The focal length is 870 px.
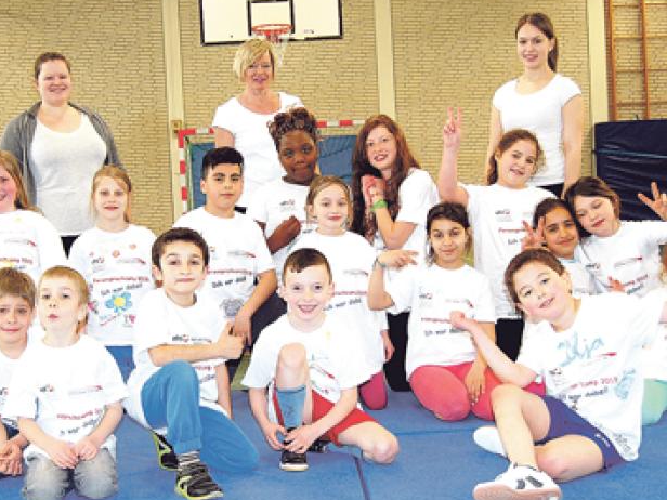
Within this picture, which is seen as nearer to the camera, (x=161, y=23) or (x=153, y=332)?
(x=153, y=332)

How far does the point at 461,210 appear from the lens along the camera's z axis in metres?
4.07

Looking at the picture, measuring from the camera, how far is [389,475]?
3106 mm

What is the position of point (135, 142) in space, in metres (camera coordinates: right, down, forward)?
(-3.18, -1.73, 13.84)

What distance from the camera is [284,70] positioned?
1381 centimetres

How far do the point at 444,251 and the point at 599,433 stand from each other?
122cm

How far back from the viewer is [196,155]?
511 inches

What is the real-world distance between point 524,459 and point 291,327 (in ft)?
3.49

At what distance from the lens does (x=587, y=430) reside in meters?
3.11

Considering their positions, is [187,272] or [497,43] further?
[497,43]

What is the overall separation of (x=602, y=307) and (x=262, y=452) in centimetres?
143

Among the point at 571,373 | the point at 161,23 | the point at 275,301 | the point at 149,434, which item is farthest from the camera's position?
the point at 161,23

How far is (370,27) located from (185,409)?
11.5 m

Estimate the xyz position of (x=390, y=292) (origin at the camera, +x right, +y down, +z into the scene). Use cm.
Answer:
(27, 21, 421)

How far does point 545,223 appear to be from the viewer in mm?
4111

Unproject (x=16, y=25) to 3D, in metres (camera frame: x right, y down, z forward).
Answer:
(-5.04, -3.58, 13.63)

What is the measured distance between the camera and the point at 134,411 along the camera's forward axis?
11.1 ft

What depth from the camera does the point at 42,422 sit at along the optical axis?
307cm

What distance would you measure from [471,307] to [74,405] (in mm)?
1920

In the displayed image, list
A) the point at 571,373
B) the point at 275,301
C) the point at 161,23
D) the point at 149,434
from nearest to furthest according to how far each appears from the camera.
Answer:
the point at 571,373 < the point at 149,434 < the point at 275,301 < the point at 161,23

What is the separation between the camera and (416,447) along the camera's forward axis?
3.46 metres

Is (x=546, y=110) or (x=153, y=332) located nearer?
(x=153, y=332)

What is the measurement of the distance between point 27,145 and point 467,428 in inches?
99.0
